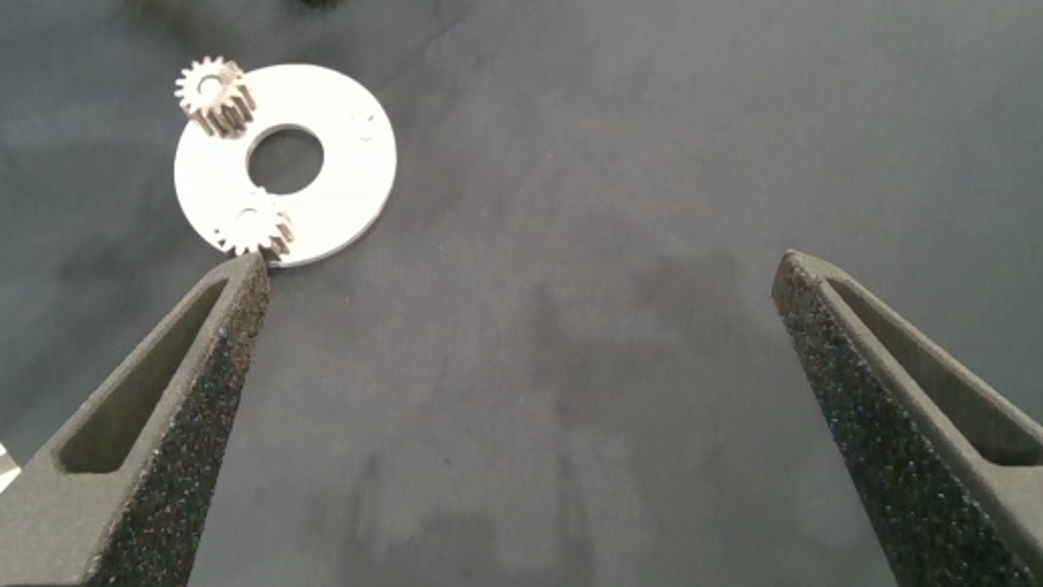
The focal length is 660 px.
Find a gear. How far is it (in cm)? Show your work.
Position in the image: (215, 96)
Endpoints: (193, 120), (242, 72)
Apparent size = √((242 - 193)² + (120 - 72)²) = 69 px
Real size ≈ 4.2 cm
Distance from the camera = focal length × real size / apparent size = 660 × 4.2 / 69 = 40.2 cm
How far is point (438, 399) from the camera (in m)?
0.373
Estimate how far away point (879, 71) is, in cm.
42.8
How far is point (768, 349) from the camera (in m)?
0.377
